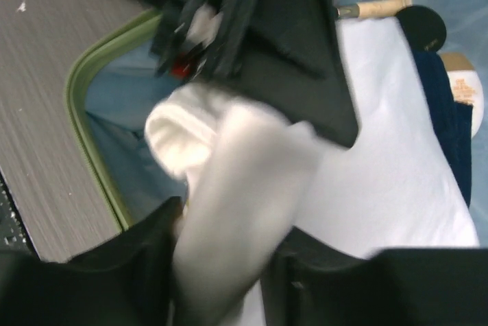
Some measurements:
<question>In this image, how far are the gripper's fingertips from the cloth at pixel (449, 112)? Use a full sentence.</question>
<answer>The straight-line distance between the gripper tips and the cloth at pixel (449, 112) is 271 mm.</answer>
